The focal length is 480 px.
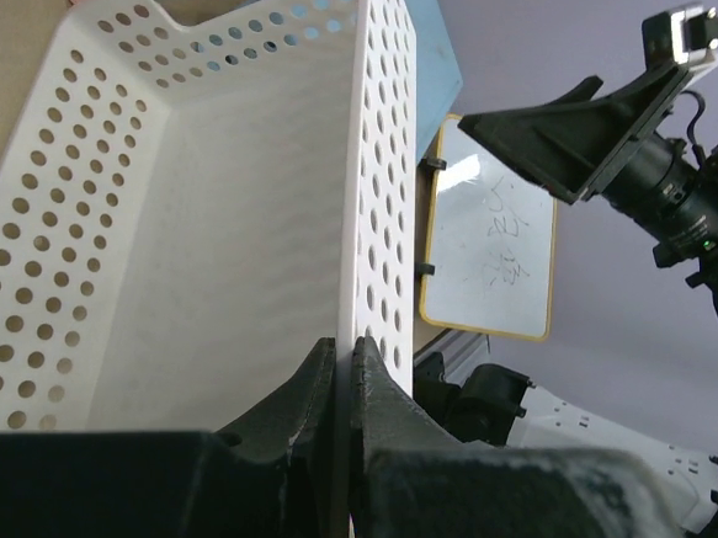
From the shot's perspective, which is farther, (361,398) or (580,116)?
(580,116)

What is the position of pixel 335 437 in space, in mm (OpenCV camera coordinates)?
(-5, 36, 103)

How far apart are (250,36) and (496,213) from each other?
1.600 ft

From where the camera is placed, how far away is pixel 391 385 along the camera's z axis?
3.95 inches

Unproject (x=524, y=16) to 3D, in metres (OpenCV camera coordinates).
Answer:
(0.252, -0.385, 0.715)

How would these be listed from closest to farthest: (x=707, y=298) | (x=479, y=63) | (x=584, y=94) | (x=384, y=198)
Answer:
(x=384, y=198), (x=584, y=94), (x=707, y=298), (x=479, y=63)

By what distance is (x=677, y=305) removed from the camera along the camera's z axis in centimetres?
68.5

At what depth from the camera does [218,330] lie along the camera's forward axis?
0.243 m

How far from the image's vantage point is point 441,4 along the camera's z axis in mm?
778

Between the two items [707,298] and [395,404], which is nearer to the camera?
[395,404]

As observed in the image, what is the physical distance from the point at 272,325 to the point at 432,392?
398 millimetres

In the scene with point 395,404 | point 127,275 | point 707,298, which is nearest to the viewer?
point 395,404

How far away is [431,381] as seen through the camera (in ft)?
2.007

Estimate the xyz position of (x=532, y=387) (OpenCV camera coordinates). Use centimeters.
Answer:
(19.9, 13.6, 54.3)

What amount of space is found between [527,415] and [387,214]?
40.6 cm

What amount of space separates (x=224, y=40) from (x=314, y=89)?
0.197 ft

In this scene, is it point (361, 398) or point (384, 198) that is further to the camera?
point (384, 198)

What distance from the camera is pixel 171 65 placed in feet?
0.975

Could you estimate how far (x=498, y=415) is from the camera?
51.4 centimetres

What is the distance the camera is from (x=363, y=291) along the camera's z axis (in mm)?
147

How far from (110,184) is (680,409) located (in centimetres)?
81.6

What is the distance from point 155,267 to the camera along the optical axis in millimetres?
273

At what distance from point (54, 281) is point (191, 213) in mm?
78
